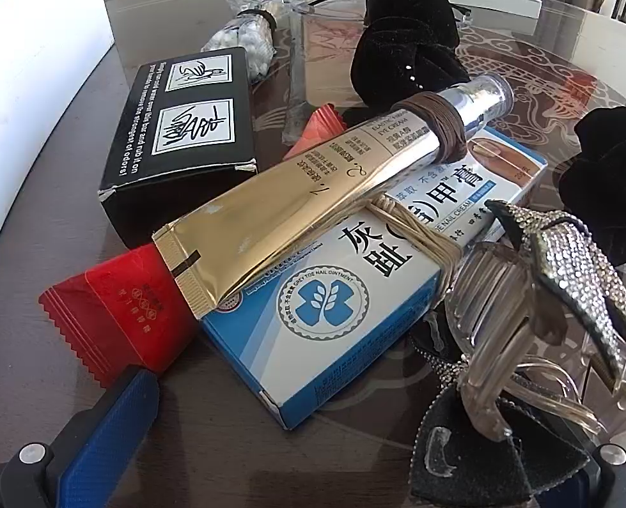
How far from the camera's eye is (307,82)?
0.199 m

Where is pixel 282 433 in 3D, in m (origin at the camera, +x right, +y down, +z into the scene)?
(-0.009, 0.053, 0.107)

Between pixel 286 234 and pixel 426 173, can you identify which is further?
pixel 426 173

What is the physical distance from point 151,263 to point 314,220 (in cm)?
5.0

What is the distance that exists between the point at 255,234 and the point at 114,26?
0.373m

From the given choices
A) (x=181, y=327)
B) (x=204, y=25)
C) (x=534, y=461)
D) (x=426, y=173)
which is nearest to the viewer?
(x=534, y=461)

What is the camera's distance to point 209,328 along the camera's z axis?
0.101 meters

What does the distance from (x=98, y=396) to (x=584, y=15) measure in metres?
0.661

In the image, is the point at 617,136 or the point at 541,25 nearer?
the point at 617,136

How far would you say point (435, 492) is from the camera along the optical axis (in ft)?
0.205

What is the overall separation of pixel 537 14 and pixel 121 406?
19.45 inches

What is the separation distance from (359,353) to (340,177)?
5.0cm

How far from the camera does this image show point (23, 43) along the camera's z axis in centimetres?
16.0

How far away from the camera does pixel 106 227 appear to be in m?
0.157

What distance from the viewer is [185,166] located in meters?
0.125

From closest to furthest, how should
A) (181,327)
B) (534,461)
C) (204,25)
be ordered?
(534,461)
(181,327)
(204,25)

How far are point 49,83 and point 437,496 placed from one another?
0.285 m

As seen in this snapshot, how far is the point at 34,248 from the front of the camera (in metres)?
0.151

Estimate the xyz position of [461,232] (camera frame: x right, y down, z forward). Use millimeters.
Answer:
(48, -7, 121)

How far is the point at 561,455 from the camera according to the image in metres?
0.064

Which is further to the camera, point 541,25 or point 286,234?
point 541,25

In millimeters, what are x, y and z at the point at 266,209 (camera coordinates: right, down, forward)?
(-13, -13, 111)

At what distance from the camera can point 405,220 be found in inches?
4.74
